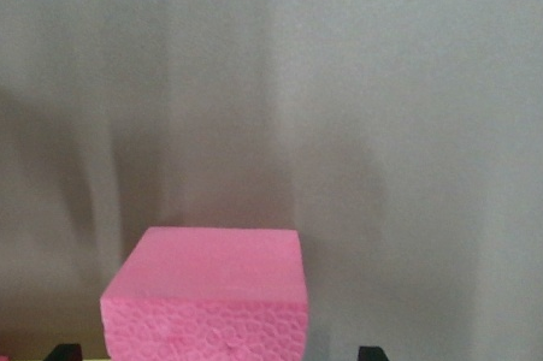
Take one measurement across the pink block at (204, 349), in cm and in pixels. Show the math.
Physical size ≈ 5.5 cm
Edge pixels: (107, 347), (302, 352)
Size in pixels = √((302 - 107)² + (352 - 347)²) = 195 px
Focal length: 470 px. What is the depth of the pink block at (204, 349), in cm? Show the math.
Depth = focal length × physical size / size in pixels = 470 × 5.5 / 195 = 13.3 cm
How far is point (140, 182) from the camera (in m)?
0.181
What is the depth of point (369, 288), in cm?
19.1
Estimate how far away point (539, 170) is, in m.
0.176
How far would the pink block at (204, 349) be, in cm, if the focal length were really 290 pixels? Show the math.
Depth = focal length × physical size / size in pixels = 290 × 5.5 / 195 = 8.2 cm
